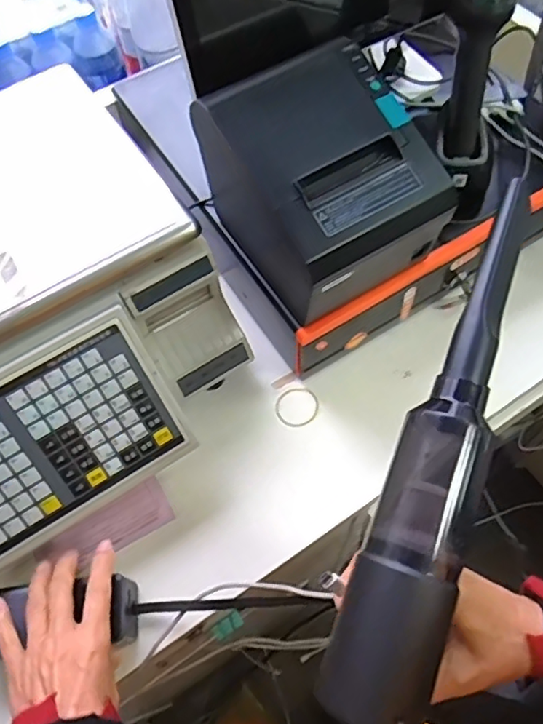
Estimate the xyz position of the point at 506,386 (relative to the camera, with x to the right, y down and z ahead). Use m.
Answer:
(0.309, 0.032, 0.747)

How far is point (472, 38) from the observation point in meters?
0.496

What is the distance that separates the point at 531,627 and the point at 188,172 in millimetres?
514

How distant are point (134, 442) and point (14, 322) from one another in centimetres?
13.5

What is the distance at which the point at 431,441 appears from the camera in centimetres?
33.9

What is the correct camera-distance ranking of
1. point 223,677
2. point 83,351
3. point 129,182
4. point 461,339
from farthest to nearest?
point 223,677 > point 129,182 > point 83,351 > point 461,339

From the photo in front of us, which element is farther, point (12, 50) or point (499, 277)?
point (12, 50)

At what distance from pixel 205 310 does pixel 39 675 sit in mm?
322

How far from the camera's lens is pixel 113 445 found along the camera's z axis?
47.7 centimetres

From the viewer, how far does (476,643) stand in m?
0.342

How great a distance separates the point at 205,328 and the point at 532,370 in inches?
17.00

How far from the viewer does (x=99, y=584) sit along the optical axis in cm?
44.8

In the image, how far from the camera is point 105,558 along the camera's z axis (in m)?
0.469

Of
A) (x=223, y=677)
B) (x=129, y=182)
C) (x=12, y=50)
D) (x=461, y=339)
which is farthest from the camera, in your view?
(x=223, y=677)

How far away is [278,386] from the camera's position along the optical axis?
0.609 meters

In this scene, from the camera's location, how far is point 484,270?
353mm

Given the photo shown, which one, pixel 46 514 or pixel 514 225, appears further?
pixel 46 514

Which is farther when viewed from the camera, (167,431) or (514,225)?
(167,431)

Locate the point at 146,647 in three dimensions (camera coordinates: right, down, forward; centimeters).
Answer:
(-11.0, 25.0, 49.8)

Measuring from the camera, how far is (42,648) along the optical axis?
1.357ft

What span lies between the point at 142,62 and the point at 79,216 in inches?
21.53

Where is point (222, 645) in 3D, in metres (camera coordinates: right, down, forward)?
(-0.051, 0.291, 0.585)

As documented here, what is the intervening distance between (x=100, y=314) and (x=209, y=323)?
0.118 meters
